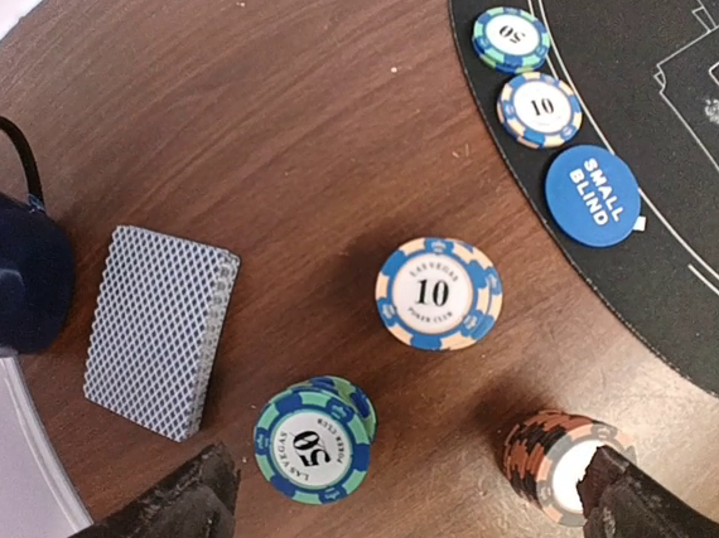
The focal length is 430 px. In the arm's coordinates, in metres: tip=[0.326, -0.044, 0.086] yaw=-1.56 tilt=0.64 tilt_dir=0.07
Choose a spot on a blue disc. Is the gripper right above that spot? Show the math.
Blue disc: pixel (589, 187)
Where the gripper would land: (416, 423)
Offset right in the image ~ 0.080 m
Offset up in the image ~ 0.102 m
Image right, in the arm's axes = (cos(yaw), sin(yaw)) = (cos(-1.56), sin(-1.56)) = (0.011, -1.000)
Image up, in the arm's axes = (-sin(yaw), cos(yaw)) = (1.000, 0.011)
Move = offset right * image right + offset up * image up = 0.080 * (0.011, -1.000) + 0.102 * (1.000, 0.011) = (0.103, -0.079) m
Target = tip + move = (0.326, -0.044) + (0.103, -0.079) = (0.429, -0.123) m
Length of the move = sqrt(0.103**2 + (-0.079)**2) = 0.130 m
Lined up (within 0.02 m)? 0.130 >= 0.02, so no
